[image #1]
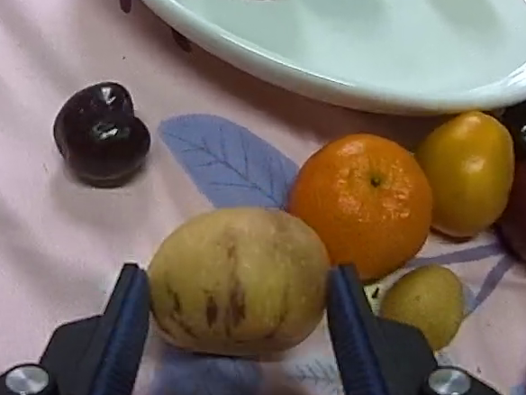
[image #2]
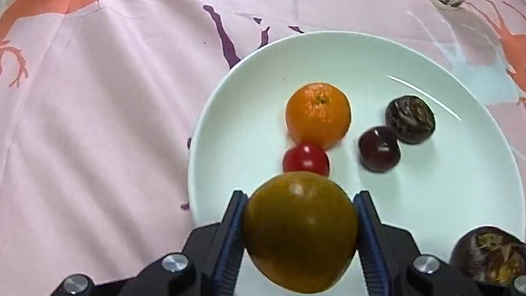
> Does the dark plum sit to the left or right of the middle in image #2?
Right.
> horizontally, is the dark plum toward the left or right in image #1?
Left.
